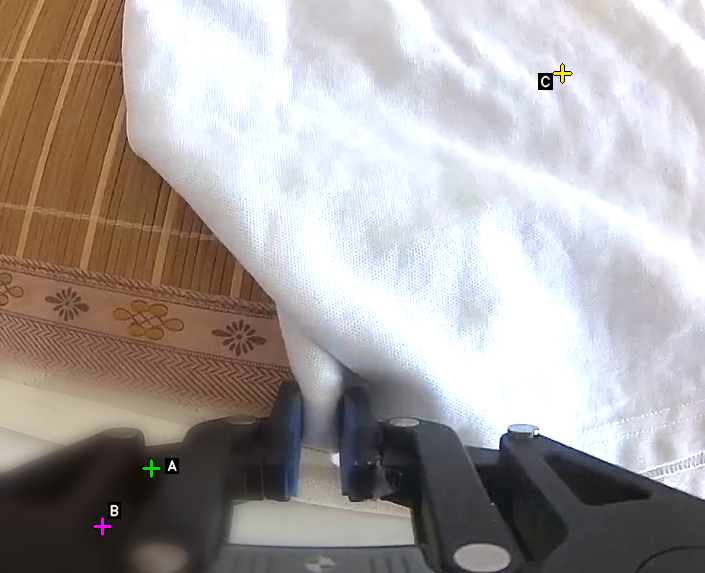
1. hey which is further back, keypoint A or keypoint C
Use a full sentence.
Given keypoint A and keypoint C, the farther one from the lens is keypoint C.
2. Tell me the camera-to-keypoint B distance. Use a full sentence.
Along the camera's viewing axis, keypoint B is 0.07 m out.
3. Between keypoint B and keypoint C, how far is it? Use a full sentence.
distance from keypoint C to keypoint B is roughly 0.17 m
